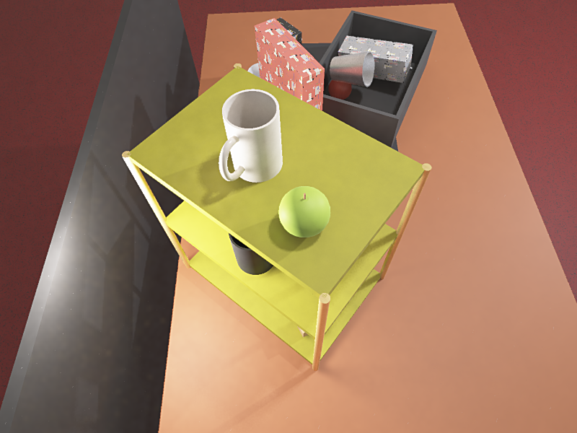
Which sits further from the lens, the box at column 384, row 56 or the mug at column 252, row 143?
box
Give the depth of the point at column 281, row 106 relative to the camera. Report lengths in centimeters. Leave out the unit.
65.8
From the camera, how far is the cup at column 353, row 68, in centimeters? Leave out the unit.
107.8
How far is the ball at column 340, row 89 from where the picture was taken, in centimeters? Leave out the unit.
116.5
